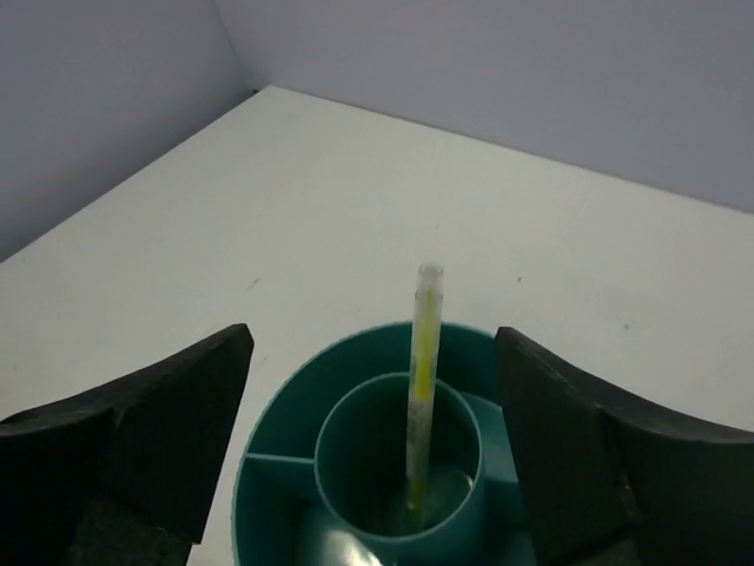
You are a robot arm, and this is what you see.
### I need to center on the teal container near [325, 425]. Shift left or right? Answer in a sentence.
Relative to my fingers, the teal container near [325, 425] is on my left.

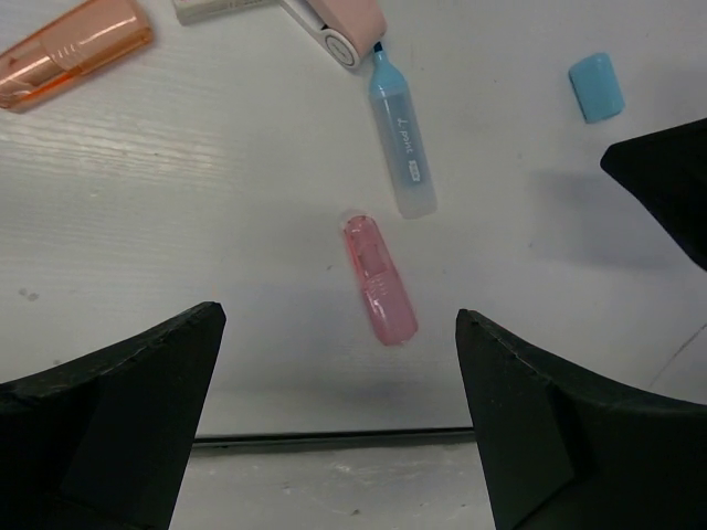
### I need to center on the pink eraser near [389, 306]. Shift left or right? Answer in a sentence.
Relative to my fingers, the pink eraser near [389, 306] is on my right.

